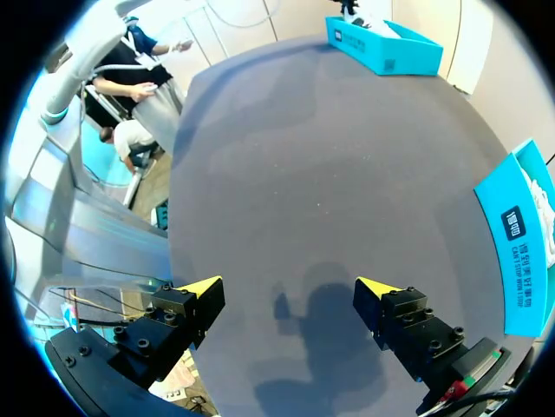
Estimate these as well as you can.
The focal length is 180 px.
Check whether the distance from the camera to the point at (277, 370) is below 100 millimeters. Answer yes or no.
no
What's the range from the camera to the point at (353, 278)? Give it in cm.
Estimated at 24.0 centimeters.
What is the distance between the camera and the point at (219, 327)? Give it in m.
Close to 0.250 meters.
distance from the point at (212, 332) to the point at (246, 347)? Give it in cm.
Around 6.8 centimeters, point to point.
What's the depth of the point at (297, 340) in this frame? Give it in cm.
Estimated at 22.4 centimeters.
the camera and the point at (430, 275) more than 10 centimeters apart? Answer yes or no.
yes
